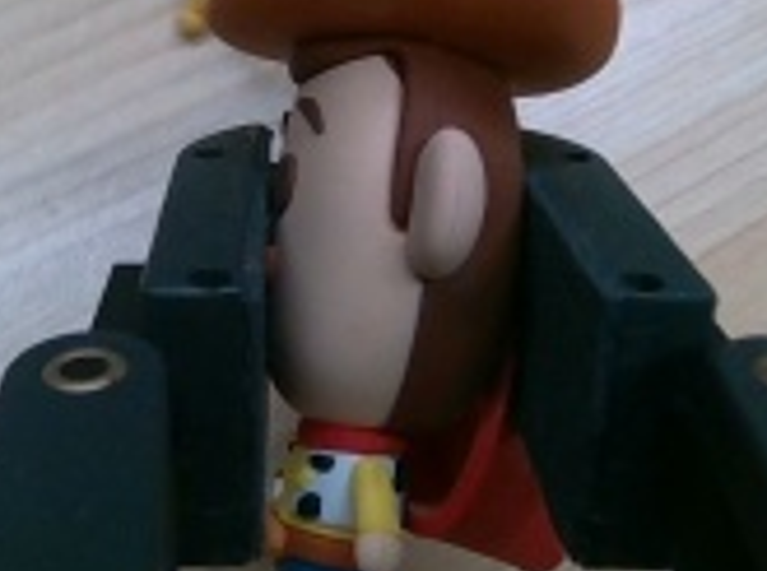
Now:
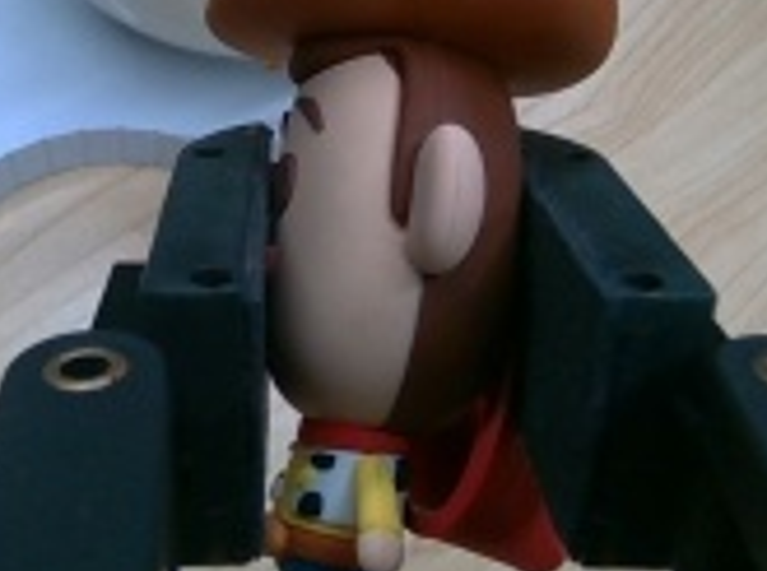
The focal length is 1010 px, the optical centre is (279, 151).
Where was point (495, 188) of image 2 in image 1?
on the gripper
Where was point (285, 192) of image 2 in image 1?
on the gripper
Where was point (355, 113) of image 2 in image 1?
moved
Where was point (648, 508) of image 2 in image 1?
on the gripper
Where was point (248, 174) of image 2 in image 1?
on the gripper
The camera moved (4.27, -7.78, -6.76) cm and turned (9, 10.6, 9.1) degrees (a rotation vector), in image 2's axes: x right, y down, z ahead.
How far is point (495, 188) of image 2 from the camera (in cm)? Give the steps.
Same point in image 1: it moves with the camera, so can't triangulate
Depth ≈ 9.0 cm
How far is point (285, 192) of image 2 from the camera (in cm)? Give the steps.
Same point in image 1: it moves with the camera, so can't triangulate
Depth ≈ 9.5 cm
